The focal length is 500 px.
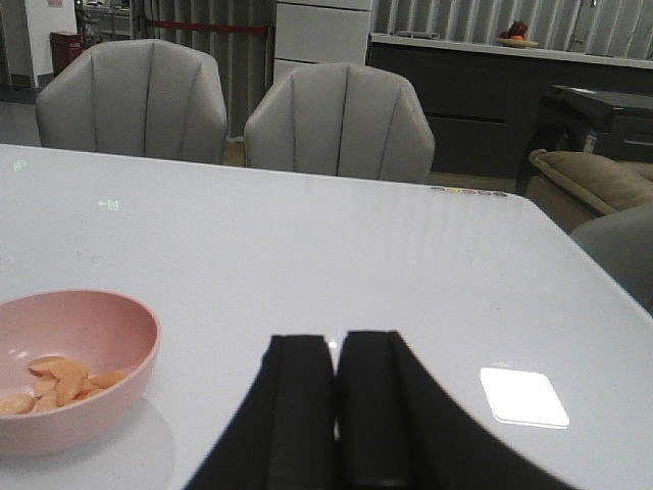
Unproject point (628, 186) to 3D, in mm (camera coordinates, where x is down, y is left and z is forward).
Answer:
(-115, -747, 1245)

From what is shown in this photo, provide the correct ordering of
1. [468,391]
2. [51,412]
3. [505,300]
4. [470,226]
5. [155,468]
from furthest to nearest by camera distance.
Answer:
[470,226]
[505,300]
[468,391]
[155,468]
[51,412]

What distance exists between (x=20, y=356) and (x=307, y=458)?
1.198 ft

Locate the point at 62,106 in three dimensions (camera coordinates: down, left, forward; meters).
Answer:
(-0.312, 0.643, 1.250)

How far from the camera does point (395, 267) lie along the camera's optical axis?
599mm

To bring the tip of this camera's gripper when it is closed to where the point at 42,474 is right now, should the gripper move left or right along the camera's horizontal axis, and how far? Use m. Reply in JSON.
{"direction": "left", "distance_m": 0.171}

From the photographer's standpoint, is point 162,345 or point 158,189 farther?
point 158,189

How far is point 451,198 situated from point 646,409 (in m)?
0.491

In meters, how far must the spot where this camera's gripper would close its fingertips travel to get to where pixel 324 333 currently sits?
0.350

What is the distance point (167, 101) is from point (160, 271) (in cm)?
90.0

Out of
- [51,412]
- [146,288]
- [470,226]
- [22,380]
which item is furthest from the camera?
[470,226]

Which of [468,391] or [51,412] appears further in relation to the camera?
[468,391]

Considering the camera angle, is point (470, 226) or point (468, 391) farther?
point (470, 226)

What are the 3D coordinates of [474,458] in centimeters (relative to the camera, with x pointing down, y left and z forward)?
(3.1, -2.1, 7.1)

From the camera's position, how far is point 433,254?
2.104 feet

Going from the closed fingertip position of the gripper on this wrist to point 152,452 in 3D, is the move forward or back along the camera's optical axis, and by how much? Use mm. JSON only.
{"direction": "forward", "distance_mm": 207}

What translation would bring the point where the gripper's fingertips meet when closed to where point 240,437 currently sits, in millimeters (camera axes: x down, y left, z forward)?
(-1, 16, -39)

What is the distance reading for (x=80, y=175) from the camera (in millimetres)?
799

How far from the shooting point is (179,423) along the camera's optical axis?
349 millimetres

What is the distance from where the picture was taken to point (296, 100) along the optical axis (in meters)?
1.279

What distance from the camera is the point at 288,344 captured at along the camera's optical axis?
10.6 centimetres

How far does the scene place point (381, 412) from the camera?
8.4 centimetres

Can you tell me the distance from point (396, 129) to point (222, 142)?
0.431m

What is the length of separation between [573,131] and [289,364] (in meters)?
1.900

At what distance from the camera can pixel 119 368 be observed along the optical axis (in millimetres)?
373

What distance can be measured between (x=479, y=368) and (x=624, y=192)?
1014 mm

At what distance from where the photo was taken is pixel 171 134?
4.352ft
